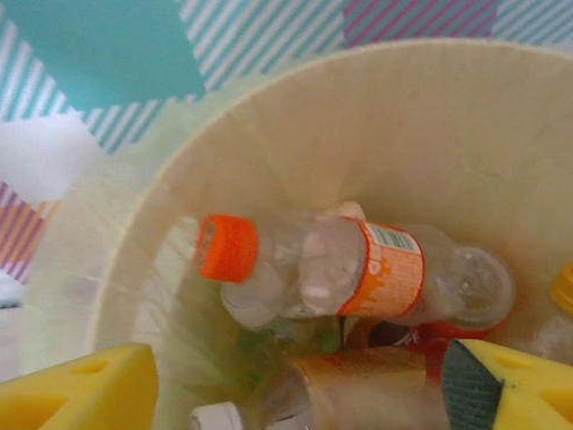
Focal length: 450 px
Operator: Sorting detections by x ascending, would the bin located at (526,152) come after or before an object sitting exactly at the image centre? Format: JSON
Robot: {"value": "after"}
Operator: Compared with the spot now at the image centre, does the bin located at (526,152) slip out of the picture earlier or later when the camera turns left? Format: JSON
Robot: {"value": "earlier"}
